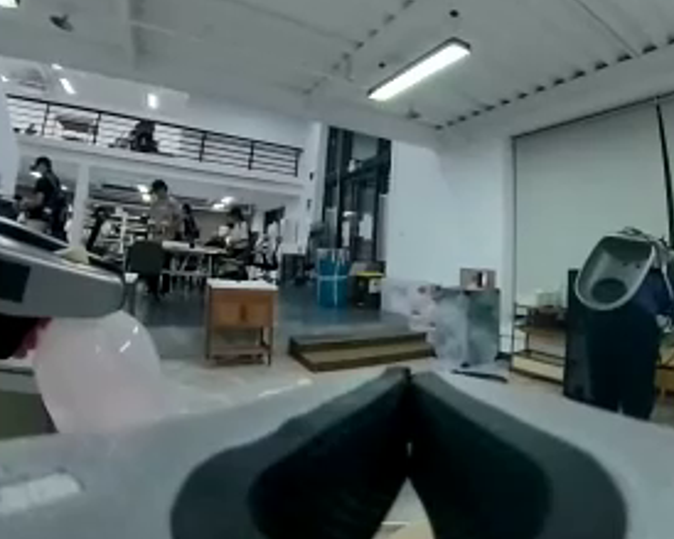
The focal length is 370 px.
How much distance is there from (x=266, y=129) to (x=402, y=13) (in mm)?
4960

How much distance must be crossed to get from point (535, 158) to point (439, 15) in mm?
2231

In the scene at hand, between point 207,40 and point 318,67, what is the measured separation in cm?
109.8

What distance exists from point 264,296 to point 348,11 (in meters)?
2.71

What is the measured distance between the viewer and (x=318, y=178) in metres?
6.94

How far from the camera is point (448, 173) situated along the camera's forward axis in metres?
4.84

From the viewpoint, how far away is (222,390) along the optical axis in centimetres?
310.2

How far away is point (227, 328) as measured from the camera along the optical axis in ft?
12.45

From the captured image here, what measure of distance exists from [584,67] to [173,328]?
191.20 inches

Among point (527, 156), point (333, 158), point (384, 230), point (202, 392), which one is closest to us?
point (202, 392)

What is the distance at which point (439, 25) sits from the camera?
7.962 feet

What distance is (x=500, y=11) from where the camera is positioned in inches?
83.12

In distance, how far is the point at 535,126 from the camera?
11.589ft

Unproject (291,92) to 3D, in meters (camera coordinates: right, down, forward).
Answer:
(-0.577, -2.006, 3.976)

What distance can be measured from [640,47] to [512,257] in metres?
2.64

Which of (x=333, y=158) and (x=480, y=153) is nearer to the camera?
(x=480, y=153)

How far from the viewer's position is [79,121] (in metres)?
6.69

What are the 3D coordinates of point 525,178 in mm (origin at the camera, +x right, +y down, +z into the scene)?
(2199, -1019, 3883)

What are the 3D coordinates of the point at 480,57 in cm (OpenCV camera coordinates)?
(128.0, -190.5, 282.5)

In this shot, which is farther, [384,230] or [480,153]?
[384,230]

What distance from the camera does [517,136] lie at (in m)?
3.95

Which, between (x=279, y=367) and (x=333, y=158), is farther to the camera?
(x=333, y=158)

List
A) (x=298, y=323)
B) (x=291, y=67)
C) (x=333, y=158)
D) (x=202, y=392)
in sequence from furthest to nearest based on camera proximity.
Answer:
(x=333, y=158), (x=298, y=323), (x=291, y=67), (x=202, y=392)
